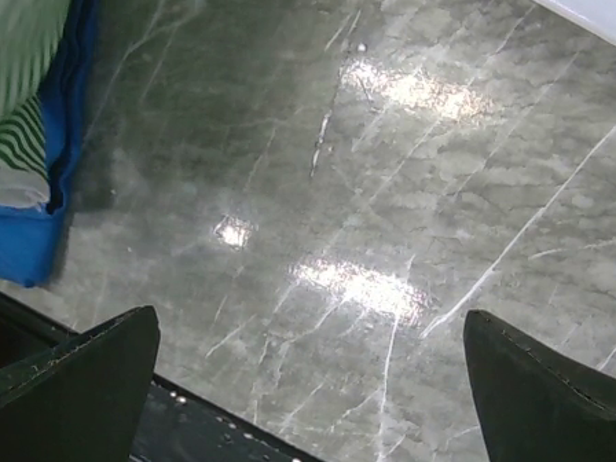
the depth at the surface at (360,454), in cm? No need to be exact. 34cm.
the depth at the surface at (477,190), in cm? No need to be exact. 30cm.
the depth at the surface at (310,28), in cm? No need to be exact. 34cm.
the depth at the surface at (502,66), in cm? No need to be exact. 29cm.
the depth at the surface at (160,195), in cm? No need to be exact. 39cm.
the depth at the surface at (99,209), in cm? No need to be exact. 41cm.
